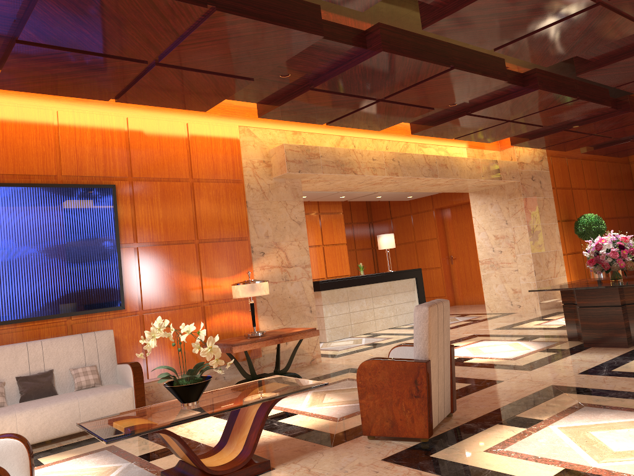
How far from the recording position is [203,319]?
696 cm

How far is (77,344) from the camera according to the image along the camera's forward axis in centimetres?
570

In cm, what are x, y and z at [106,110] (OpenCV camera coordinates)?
(-253, -127, 659)

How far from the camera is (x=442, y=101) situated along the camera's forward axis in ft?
23.1

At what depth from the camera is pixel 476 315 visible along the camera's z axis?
12.0 m

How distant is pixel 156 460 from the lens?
4210mm

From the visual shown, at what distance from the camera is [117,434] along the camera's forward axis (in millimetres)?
3154

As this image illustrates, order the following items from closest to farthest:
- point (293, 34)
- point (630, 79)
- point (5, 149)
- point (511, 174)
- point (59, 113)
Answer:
point (293, 34)
point (5, 149)
point (59, 113)
point (630, 79)
point (511, 174)

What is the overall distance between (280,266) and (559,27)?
15.2 ft

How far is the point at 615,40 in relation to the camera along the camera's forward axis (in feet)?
18.4

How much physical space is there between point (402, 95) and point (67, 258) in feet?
13.9

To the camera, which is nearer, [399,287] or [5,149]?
[5,149]

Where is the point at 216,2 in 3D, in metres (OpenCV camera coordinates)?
(-0.75, -1.58, 4.07)

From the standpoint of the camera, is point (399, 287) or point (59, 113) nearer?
point (59, 113)

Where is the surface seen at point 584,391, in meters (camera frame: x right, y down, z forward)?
(2.32, 1.52, 4.77)

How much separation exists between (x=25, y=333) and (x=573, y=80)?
7.57m

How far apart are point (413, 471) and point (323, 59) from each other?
3805 millimetres

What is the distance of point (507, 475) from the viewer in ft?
10.4

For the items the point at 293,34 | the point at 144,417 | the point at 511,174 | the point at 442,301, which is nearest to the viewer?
the point at 144,417

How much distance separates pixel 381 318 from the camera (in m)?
11.2

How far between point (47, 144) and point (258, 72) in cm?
260

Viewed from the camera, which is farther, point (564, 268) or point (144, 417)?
point (564, 268)

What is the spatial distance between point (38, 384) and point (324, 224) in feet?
29.1
